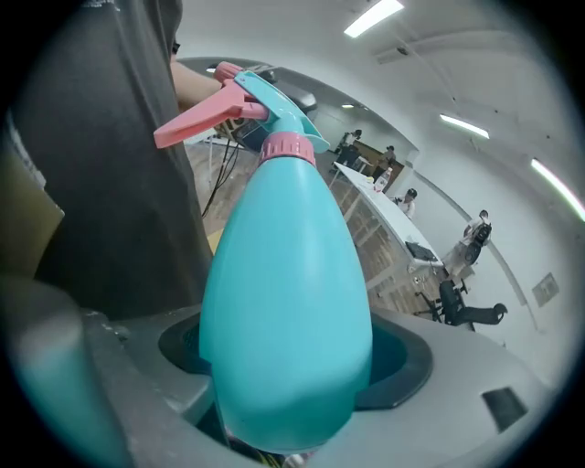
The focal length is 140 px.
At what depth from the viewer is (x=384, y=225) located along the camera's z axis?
3.393 feet

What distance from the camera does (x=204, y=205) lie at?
1824 millimetres

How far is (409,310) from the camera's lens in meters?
1.492

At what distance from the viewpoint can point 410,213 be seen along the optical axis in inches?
87.52

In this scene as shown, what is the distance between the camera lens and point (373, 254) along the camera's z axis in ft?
7.010

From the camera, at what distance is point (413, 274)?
1.154 m
